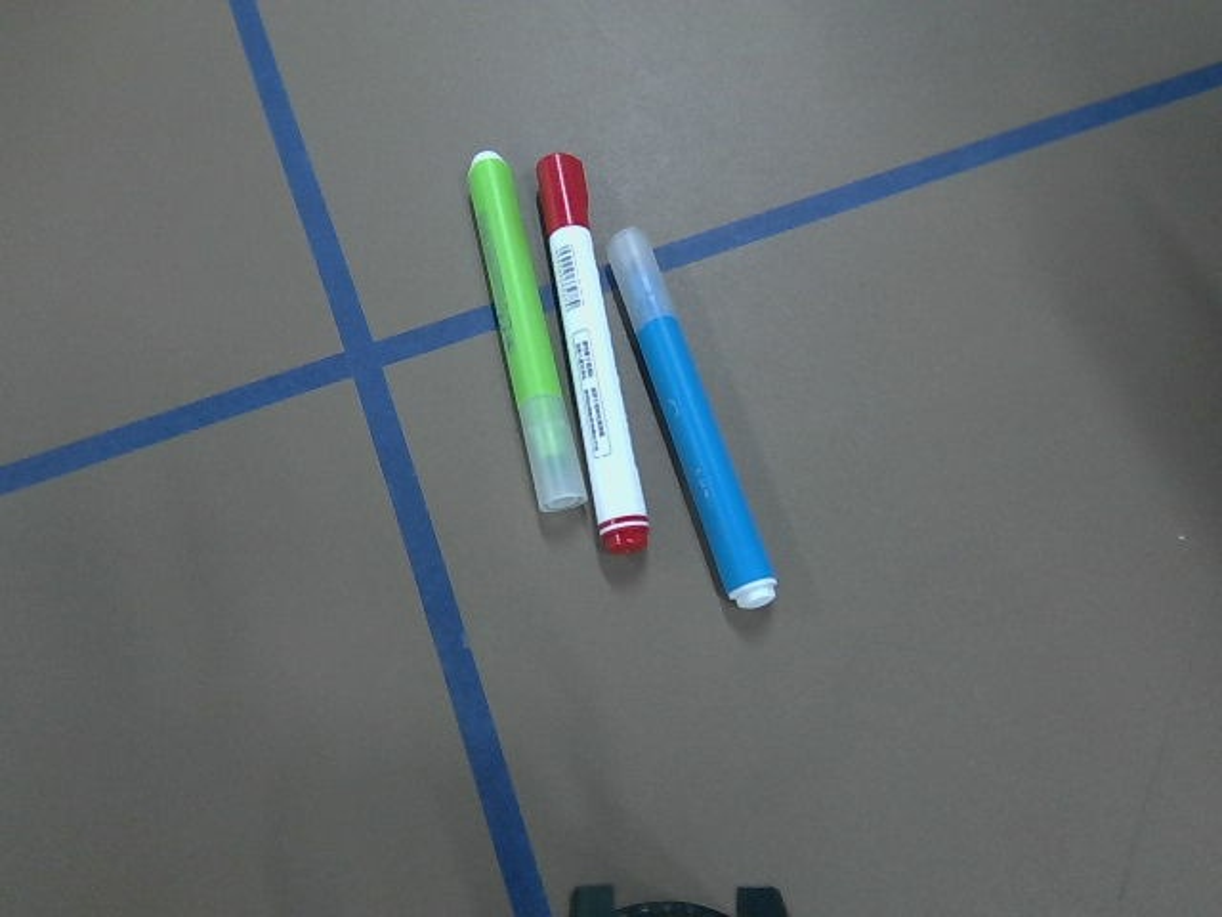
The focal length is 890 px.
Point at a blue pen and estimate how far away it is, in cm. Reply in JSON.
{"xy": [745, 568], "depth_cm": 26.4}
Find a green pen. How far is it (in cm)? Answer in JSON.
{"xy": [489, 180], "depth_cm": 31.0}
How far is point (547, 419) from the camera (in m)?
0.282
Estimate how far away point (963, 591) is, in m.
0.274
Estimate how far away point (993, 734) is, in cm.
26.0
